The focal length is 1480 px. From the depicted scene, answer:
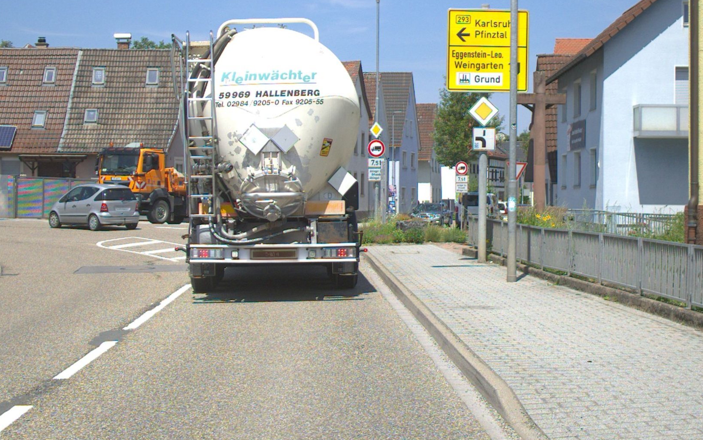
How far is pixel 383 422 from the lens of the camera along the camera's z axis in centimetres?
991

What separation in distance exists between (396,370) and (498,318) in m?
3.91

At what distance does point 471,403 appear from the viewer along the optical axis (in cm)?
1066

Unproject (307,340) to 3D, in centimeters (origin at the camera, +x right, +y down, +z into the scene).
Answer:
(-45, 123, 1522)

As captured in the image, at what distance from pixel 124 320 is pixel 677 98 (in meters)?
33.2

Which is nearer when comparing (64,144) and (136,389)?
(136,389)

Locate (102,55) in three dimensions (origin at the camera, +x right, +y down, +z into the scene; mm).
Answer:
(-12376, -8119, 73485)

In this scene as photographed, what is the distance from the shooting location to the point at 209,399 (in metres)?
10.9

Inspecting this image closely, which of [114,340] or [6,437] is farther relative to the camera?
[114,340]

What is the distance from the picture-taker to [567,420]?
9496 mm

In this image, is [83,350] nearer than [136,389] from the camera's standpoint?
No

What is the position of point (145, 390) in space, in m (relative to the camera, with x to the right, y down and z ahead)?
(-1.59, 1.31, 11.44)

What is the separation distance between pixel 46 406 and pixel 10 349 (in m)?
3.96

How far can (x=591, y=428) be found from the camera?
9179 mm

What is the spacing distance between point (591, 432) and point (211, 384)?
12.4 feet

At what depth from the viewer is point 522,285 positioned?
21.4m

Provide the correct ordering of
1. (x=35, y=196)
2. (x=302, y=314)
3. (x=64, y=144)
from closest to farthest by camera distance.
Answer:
(x=302, y=314) < (x=35, y=196) < (x=64, y=144)

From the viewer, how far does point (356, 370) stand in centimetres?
1272

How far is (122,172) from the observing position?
58.0 meters

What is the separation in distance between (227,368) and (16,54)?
208 ft

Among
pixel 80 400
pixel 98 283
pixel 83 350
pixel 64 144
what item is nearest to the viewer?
pixel 80 400

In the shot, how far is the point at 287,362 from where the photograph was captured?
43.6ft

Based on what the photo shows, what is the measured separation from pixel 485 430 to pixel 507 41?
18.3 meters
